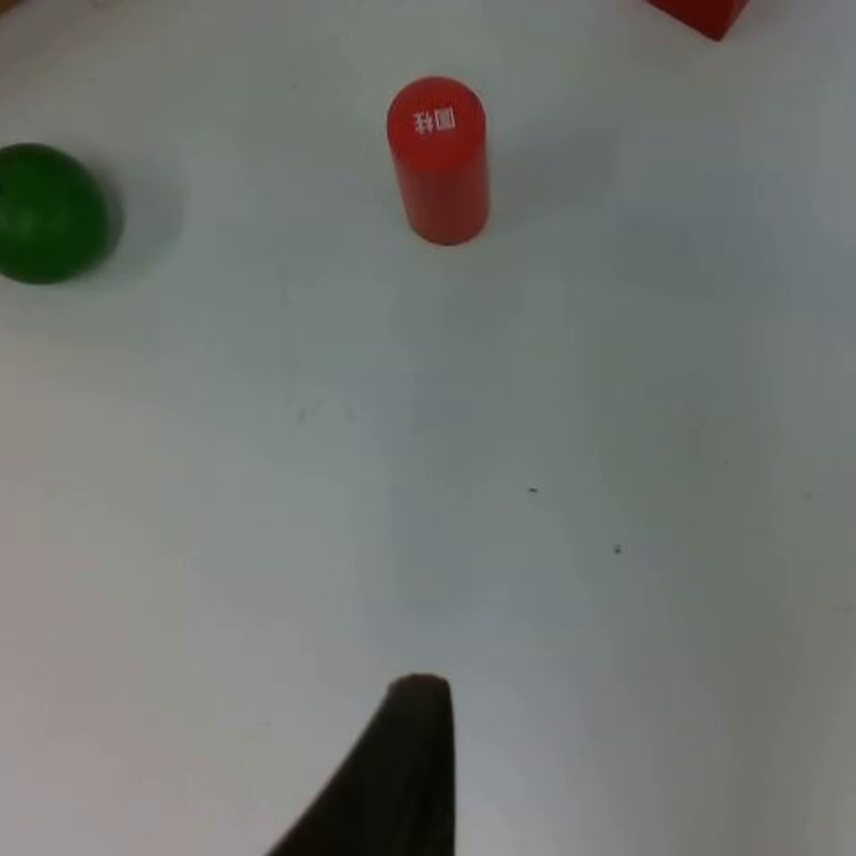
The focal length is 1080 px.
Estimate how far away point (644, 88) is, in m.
0.387
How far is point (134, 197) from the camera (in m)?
0.381
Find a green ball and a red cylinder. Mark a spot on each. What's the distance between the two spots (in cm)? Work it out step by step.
Green ball: at (34, 214), depth ≈ 33.9 cm
Red cylinder: at (439, 156), depth ≈ 31.8 cm
Gap across the image ≈ 12.7 cm
Depth gap = 33.9 − 31.8 = 2.1 cm
Total distance = √(gap across the image² + depth gap²) = √(12.7² + 2.1²) = 12.9 cm
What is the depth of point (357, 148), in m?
0.384
